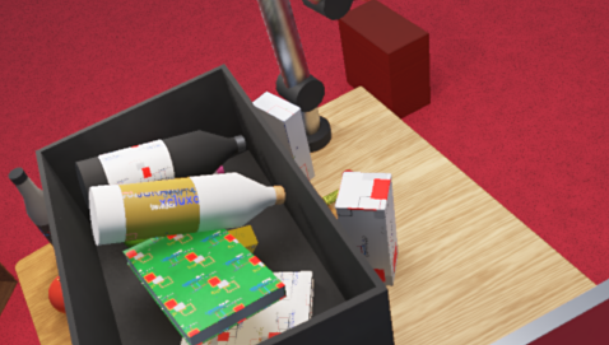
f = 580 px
Operator: I need to know: is the book located at 204,281 nearer the camera than the bottle located at 159,161 is?
Robot: Yes
Operator: What's the z-distance of the box located at 371,219 from the camera (m)? Leave out the unit.
Robot: 0.869
Operator: does the surface at 272,299 sit closer to the lens than the surface at 89,259 does
Robot: Yes
Operator: Depth of the surface at 60,222 from the viewer (m)? Leave out the unit.
Robot: 0.949
Operator: Guess how far the surface at 373,197 is from the lens. Give it in m. Leave out the unit.
Robot: 0.864
Operator: Which one is closer up, the surface at 291,306 or the surface at 215,121?
Robot: surface at 291,306
Operator: If I'm looking through this camera, how far away is the surface at 365,99 (m)? Leave out the unit.
Robot: 1.332
Operator: Distance between the book located at 204,281 and the surface at 291,306 please
Give it in m. Leave out the unit.
Robot: 0.189
